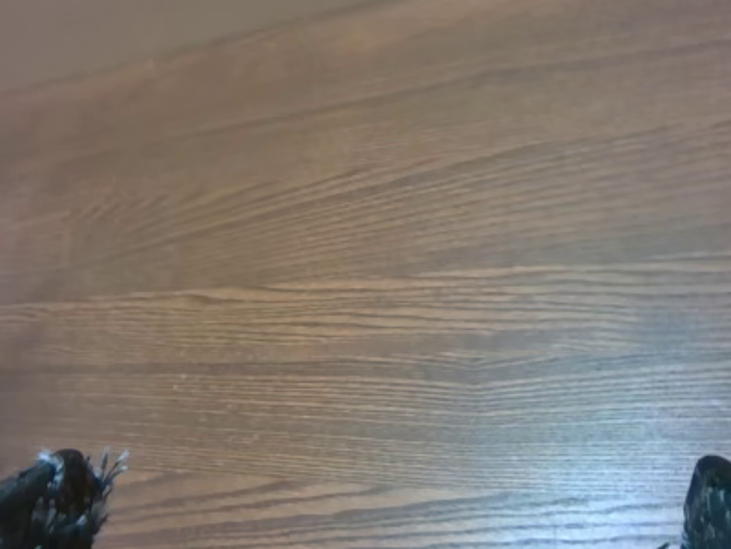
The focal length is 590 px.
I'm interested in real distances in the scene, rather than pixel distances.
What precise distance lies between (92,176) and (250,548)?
0.505 m

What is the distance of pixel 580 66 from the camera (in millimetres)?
521

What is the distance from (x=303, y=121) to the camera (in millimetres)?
628

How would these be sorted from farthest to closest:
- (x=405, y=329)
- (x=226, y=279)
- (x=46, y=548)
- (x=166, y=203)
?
1. (x=166, y=203)
2. (x=226, y=279)
3. (x=405, y=329)
4. (x=46, y=548)

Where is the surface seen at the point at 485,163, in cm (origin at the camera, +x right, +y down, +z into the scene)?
(10.5, -9.6, 50.5)

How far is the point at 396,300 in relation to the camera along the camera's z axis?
471mm

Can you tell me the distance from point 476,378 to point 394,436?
0.231ft

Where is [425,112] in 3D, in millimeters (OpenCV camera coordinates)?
(59, -157, 566)

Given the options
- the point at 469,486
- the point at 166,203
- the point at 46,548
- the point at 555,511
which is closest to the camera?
the point at 46,548

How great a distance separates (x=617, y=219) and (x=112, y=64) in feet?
2.425

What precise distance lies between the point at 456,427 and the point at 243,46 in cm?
56.7

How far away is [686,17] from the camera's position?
0.501 metres

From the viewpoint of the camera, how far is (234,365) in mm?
501

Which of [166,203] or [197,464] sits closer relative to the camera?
[197,464]

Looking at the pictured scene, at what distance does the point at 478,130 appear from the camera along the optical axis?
52.8 centimetres

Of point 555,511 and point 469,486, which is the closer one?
point 555,511

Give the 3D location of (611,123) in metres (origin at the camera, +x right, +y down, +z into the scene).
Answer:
(0.205, -0.126, 0.476)

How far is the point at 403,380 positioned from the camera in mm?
433

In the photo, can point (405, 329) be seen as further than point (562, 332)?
Yes

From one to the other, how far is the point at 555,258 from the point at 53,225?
22.52 inches

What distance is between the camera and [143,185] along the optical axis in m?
0.678

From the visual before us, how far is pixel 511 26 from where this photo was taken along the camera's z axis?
58.2 cm

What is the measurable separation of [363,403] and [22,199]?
568 mm
